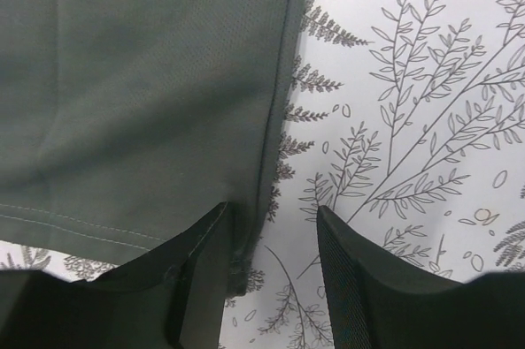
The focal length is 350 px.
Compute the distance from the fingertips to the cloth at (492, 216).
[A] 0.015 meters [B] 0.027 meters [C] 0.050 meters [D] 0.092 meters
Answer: [D]
